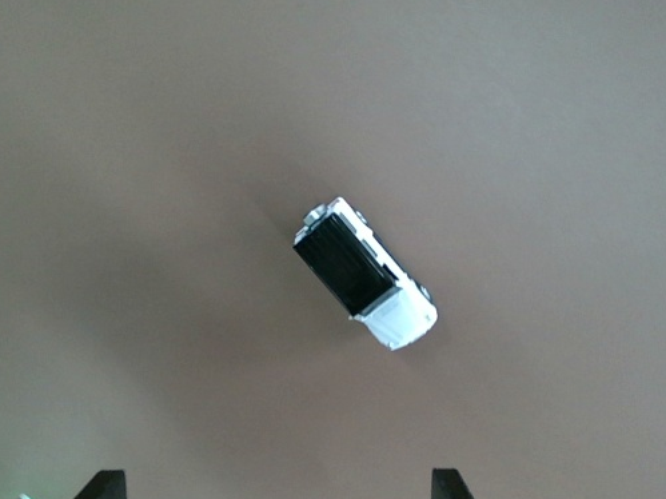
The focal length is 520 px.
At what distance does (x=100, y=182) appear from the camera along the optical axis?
17.52 inches

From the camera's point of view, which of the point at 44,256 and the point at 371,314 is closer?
the point at 371,314

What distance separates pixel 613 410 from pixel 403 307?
0.649ft

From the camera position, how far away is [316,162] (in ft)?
1.365

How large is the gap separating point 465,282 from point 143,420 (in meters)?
0.330

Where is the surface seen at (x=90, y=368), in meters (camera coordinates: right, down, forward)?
(-0.235, 0.116, 0.483)

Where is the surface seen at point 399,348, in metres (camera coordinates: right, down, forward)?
(0.056, 0.084, 0.436)

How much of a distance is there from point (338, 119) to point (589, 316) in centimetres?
24.9

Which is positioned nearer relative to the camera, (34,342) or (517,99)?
(517,99)

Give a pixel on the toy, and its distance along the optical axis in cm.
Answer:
[366,274], 37.9 cm

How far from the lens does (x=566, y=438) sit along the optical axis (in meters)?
0.428

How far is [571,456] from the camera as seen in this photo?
0.431 meters

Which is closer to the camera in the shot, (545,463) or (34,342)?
(545,463)

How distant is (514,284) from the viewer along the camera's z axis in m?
0.412

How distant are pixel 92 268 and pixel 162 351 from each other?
0.098m

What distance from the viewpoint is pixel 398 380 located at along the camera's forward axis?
1.447 feet

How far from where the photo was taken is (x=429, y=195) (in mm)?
409

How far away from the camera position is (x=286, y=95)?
40.9 cm
